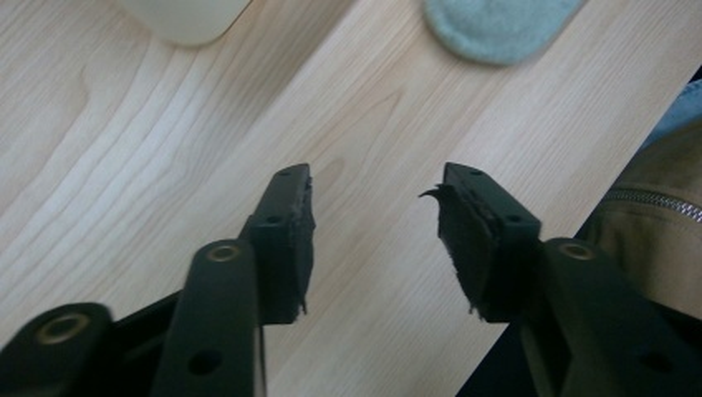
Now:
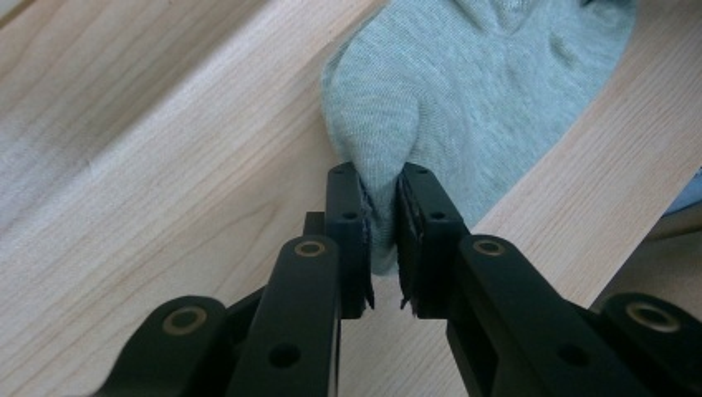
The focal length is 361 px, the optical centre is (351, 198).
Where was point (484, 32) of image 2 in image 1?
out of view
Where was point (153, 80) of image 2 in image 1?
[320, 26]
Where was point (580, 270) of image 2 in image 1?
[625, 123]
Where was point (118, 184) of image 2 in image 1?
[308, 89]
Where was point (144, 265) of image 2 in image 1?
[327, 135]
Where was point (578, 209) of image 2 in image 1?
[616, 77]
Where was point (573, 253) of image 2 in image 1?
[617, 111]
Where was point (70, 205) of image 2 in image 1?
[284, 103]
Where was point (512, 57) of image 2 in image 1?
out of view
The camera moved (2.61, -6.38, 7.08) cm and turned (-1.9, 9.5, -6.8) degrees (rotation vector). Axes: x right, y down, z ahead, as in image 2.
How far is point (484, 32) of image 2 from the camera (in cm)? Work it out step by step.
In image 1: out of view, so can't triangulate
Estimated depth ≈ 12.0 cm
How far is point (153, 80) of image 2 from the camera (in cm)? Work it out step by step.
In image 1: (320, 26)
Lens distortion: small
With the camera's turn undone = (320, 26) rotated by (1.9, -9.5, 6.8) degrees = (280, 0)
Shift in x = 280 - 153 = 127 px
Pixels from centre = 280 - 351 = -71 px
Depth = (focal length * move right - pixels from centre * move ahead) / shift = (361 * 2.61 - (-71) * 7.08) / 127 = (942.21 - (-502.68)) / 127 = 1444.89 / 127 = 11.4 cm
